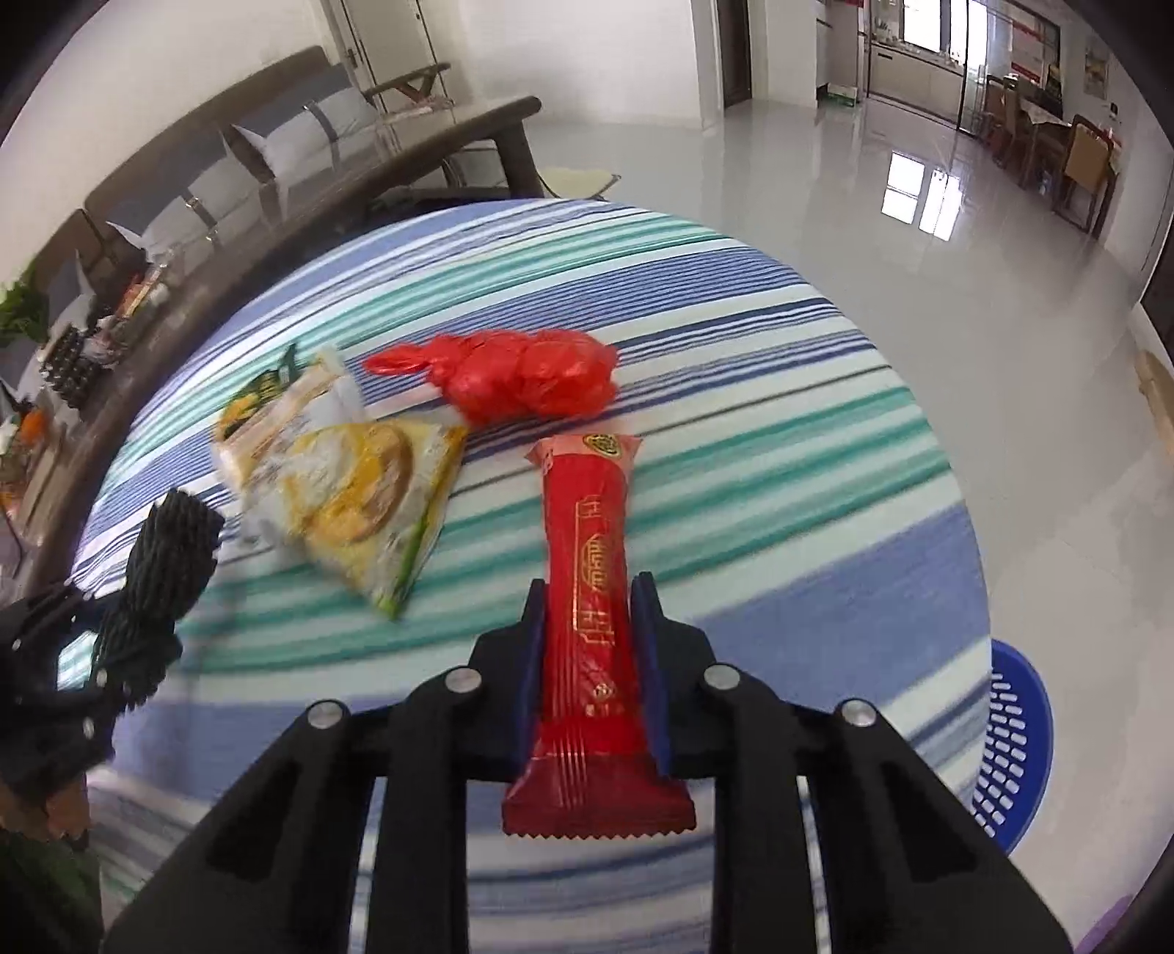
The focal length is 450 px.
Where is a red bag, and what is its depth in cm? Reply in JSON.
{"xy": [499, 376], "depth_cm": 16.9}
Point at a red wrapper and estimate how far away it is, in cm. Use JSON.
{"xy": [588, 780], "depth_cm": 7.7}
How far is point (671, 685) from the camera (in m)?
0.076
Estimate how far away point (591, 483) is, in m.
0.134
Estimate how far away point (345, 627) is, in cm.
15.5
